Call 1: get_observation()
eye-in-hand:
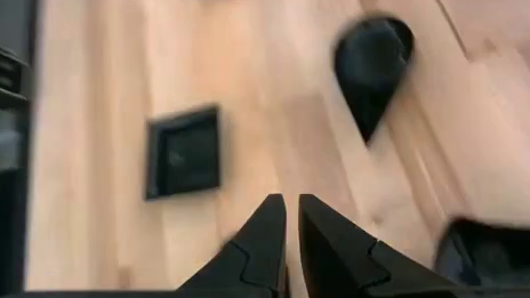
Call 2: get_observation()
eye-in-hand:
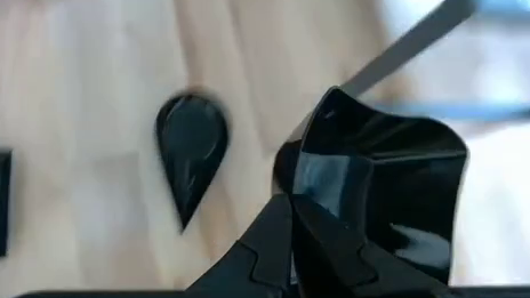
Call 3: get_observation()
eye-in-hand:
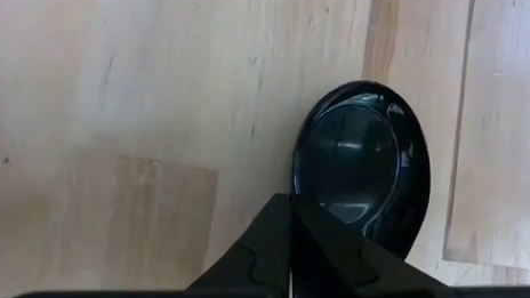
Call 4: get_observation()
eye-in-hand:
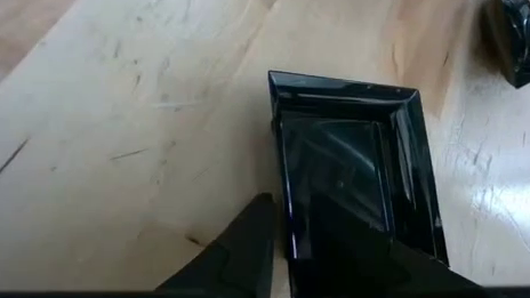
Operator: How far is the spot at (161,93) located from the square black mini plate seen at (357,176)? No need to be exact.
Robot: 6 centimetres.
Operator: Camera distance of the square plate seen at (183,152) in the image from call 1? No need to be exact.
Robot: 28 centimetres.
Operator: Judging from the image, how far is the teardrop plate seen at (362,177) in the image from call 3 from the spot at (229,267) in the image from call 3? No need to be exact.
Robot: 7 centimetres.
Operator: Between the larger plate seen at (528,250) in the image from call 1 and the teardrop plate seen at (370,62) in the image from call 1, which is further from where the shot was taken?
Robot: The teardrop plate.
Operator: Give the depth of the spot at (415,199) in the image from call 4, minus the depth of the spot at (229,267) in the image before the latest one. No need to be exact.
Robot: 5 centimetres.
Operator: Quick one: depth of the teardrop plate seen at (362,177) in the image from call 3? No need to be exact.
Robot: 12 centimetres.
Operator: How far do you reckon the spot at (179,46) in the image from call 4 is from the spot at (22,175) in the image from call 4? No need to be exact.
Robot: 5 centimetres.
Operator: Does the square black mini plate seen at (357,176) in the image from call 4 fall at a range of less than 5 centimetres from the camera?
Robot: No.
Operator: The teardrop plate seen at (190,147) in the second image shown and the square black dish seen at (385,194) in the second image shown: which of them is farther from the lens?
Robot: The teardrop plate.
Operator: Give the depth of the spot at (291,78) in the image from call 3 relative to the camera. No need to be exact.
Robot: 12 centimetres.
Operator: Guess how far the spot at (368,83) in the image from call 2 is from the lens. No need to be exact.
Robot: 24 centimetres.
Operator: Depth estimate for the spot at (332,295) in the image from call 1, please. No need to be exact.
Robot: 8 centimetres.
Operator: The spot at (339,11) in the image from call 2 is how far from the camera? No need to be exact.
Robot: 34 centimetres.
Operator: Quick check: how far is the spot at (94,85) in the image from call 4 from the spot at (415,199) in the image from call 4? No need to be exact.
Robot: 10 centimetres.
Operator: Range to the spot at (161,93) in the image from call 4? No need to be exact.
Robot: 11 centimetres.
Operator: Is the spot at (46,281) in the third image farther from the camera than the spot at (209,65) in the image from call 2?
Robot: No.
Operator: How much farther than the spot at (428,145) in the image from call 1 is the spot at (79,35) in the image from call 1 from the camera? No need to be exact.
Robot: 16 centimetres.
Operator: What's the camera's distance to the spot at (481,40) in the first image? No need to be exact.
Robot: 22 centimetres.
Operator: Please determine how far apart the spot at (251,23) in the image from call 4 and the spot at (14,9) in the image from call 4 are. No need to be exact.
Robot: 7 centimetres.
